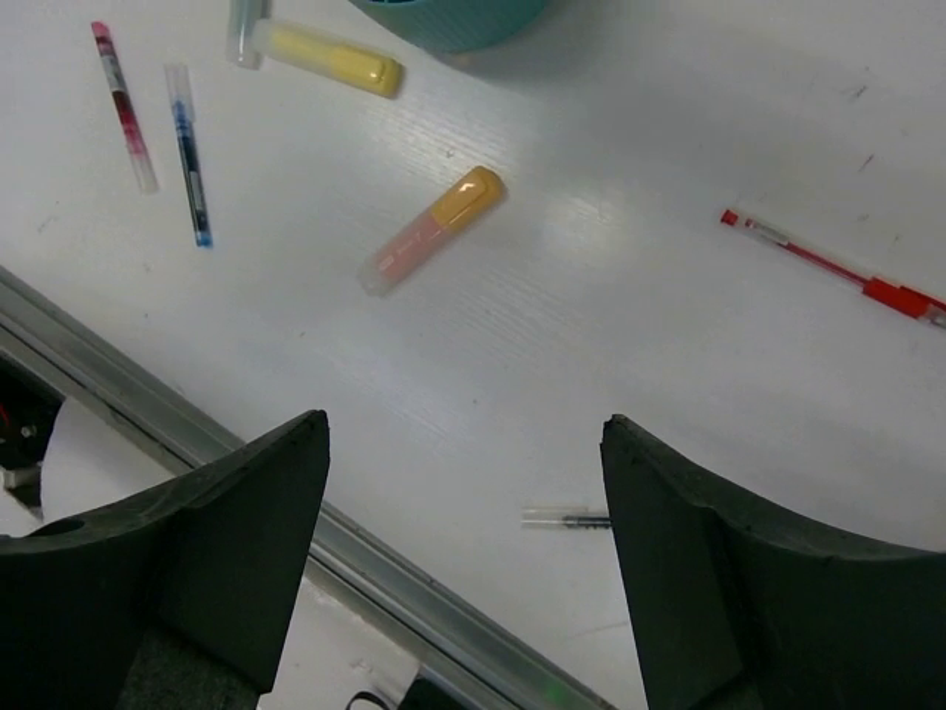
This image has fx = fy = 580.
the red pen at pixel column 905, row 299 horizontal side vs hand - right
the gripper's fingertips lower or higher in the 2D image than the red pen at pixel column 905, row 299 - lower
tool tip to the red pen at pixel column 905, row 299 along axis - 0.14 meters
